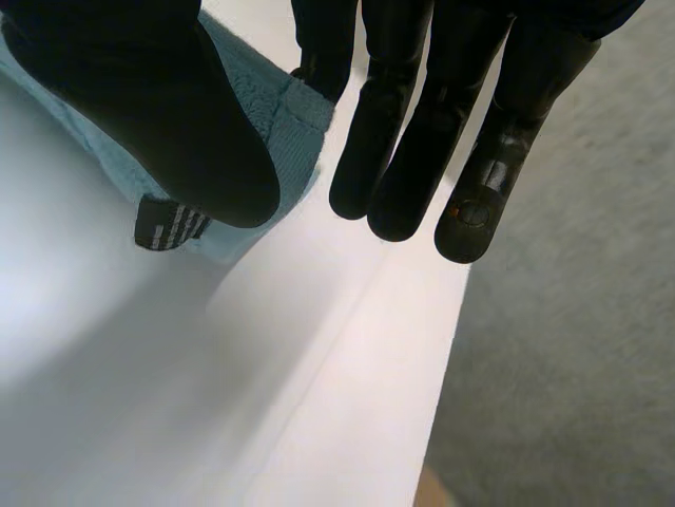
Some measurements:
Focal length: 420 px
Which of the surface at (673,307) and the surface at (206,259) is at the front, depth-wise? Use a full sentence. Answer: Between the surface at (206,259) and the surface at (673,307), the nearer to the camera turns out to be the surface at (206,259).
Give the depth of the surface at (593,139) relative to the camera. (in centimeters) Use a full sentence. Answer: The surface at (593,139) appears at a camera distance of 64.0 cm.
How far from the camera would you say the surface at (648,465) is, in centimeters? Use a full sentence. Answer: From the viewpoint of this photo, the surface at (648,465) is 88.2 cm away.
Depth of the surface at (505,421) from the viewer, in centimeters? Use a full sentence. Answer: The surface at (505,421) appears at a camera distance of 98.7 cm.
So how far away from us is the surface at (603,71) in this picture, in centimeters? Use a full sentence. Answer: The range from the camera to the surface at (603,71) is 59.4 cm.
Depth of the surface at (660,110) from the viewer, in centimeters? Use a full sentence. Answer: Along the camera's viewing axis, the surface at (660,110) is 58.9 cm out.
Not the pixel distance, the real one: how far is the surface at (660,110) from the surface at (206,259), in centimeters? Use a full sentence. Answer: Between the surface at (660,110) and the surface at (206,259), the distance is 66.2 cm.
